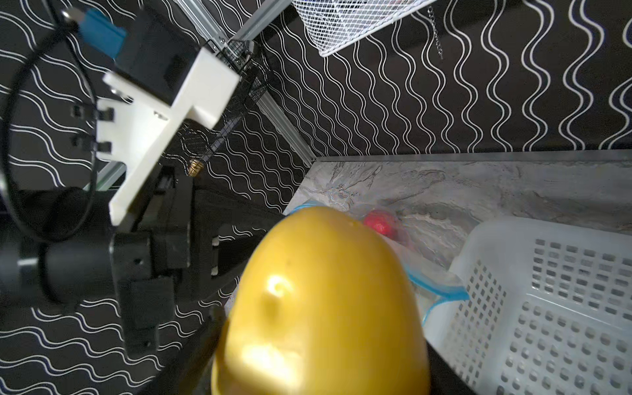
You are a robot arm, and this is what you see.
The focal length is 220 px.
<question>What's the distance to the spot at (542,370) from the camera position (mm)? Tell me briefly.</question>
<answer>The range from the camera to the spot at (542,370) is 230 mm.</answer>
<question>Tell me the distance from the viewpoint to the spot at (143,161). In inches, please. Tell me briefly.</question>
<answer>Measured from the camera, the spot at (143,161) is 4.0 in away.</answer>
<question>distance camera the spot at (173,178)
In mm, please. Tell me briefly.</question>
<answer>From the lens, the spot at (173,178) is about 147 mm away.</answer>
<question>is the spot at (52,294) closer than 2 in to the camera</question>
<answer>No.</answer>
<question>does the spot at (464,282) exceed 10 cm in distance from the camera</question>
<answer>Yes.</answer>
